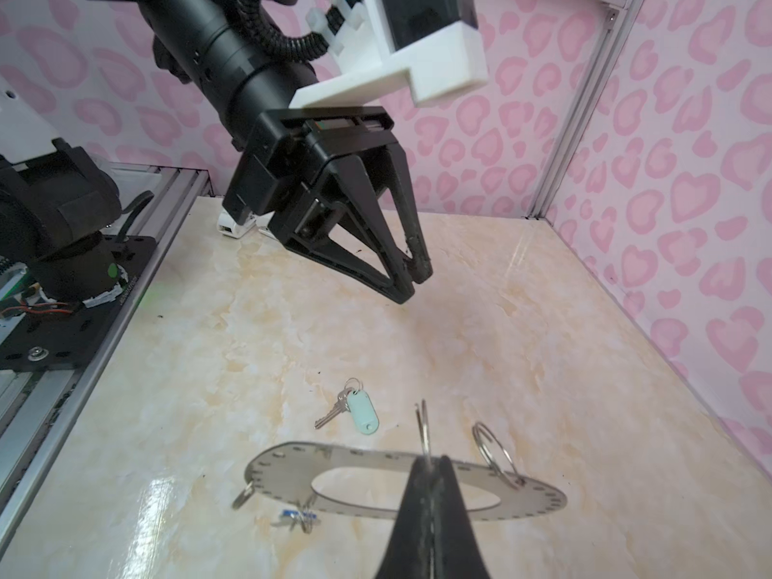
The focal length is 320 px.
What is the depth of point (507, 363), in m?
0.430
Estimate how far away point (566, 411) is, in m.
0.396
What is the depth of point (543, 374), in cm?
43.0
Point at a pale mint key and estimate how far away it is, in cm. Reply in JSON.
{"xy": [360, 403], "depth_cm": 34.7}
